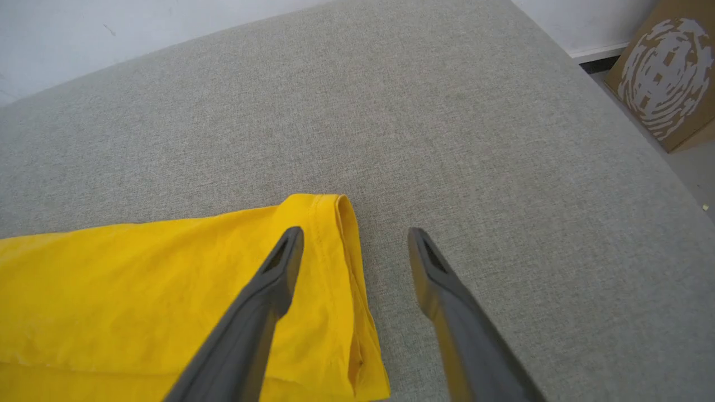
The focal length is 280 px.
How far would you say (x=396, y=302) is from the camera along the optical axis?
6.65 inches

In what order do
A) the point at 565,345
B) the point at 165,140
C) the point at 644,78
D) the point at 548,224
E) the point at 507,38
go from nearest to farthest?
1. the point at 565,345
2. the point at 548,224
3. the point at 165,140
4. the point at 507,38
5. the point at 644,78

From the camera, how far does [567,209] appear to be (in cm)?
18.4

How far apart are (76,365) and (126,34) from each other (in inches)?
20.33

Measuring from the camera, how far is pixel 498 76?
0.797ft

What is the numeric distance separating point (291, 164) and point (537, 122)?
198mm

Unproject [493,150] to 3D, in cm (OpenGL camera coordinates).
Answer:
(10.3, 3.7, -20.6)

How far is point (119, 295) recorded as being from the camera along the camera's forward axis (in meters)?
0.167

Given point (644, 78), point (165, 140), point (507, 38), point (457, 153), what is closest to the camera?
point (457, 153)

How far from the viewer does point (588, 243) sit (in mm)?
175

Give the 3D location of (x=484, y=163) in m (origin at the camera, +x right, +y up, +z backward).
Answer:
(0.094, 0.026, -0.201)

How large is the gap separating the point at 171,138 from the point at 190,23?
333 millimetres

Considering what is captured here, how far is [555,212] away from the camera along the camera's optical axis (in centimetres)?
18.4

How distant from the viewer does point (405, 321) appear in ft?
0.541

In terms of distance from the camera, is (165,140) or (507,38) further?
(507,38)

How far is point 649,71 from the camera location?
56.3 cm

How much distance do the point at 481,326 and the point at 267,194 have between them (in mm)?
170

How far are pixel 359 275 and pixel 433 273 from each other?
0.079 m

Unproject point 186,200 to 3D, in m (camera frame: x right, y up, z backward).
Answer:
(-0.129, -0.001, -0.207)

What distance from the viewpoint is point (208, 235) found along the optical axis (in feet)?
0.582

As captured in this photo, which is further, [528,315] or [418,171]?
[418,171]

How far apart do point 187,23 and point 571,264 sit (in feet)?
1.966

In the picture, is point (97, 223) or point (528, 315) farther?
point (97, 223)
